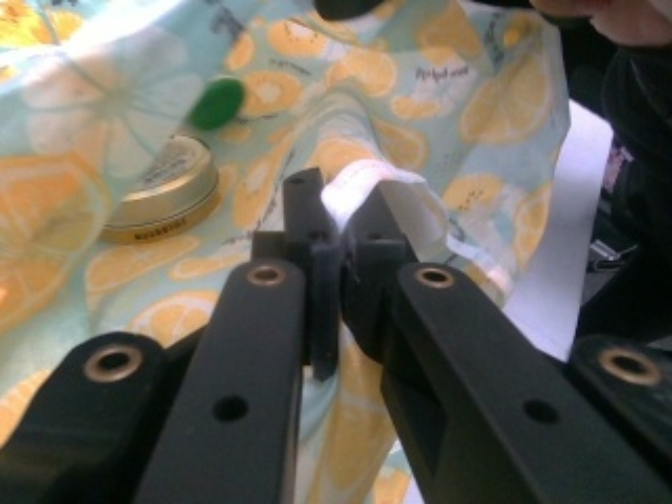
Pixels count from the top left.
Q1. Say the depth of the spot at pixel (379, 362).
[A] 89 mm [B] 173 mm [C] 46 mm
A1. A

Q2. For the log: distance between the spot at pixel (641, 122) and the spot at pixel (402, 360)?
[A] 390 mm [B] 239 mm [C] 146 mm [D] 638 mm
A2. B

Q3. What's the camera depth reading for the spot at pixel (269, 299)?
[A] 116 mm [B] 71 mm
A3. B

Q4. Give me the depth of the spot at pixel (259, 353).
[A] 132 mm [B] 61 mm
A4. B

